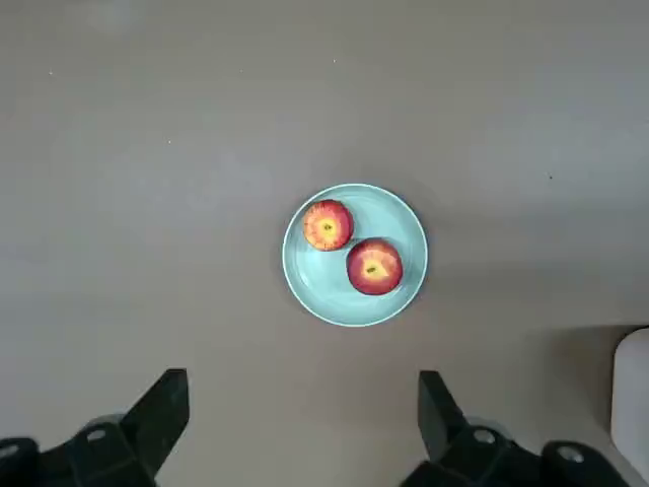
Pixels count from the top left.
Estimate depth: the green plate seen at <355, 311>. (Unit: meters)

Roughly 0.560 m.

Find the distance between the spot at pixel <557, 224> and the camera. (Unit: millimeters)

Depth: 543 mm.

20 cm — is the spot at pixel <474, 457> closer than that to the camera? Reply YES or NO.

YES.

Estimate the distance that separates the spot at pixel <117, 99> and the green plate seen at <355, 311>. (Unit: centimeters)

Best guess: 46.2 cm.

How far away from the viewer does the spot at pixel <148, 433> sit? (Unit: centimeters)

Roughly 11.1 cm from the viewpoint.

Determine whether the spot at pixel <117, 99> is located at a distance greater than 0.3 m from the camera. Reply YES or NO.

YES.

